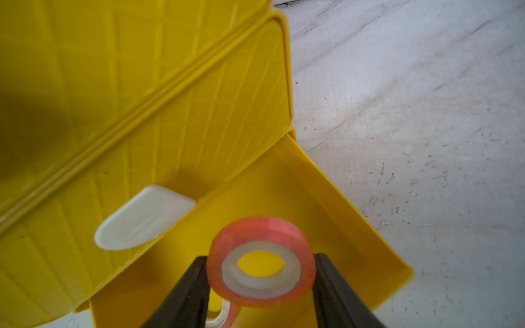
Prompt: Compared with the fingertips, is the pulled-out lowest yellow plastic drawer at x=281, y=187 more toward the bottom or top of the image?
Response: top

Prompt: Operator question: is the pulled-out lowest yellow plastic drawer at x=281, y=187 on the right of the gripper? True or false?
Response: true

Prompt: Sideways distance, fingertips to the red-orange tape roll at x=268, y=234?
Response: right by 3 millimetres

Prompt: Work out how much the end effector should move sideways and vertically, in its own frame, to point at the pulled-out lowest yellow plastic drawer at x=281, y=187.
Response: right by 22 millimetres; down by 21 millimetres

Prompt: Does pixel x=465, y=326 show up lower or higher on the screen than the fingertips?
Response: lower

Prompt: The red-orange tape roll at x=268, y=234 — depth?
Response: 72 millimetres

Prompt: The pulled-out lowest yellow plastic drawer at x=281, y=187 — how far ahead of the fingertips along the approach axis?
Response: 98 millimetres

